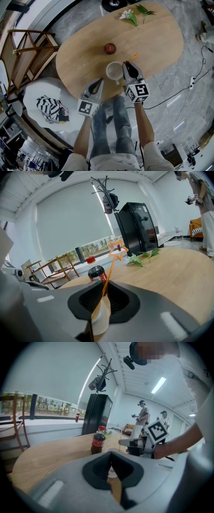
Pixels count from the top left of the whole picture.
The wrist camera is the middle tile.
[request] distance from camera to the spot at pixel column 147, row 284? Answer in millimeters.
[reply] The spot at pixel column 147, row 284 sits about 172 mm away.
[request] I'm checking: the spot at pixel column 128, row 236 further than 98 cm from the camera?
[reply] no
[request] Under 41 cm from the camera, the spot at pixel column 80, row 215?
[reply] no
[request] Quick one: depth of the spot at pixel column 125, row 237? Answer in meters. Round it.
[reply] 0.67 m, roughly.
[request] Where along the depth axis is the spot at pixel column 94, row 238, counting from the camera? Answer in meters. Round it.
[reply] Roughly 1.08 m.
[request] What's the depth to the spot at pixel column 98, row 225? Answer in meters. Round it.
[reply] The spot at pixel column 98, row 225 sits about 1.04 m away.
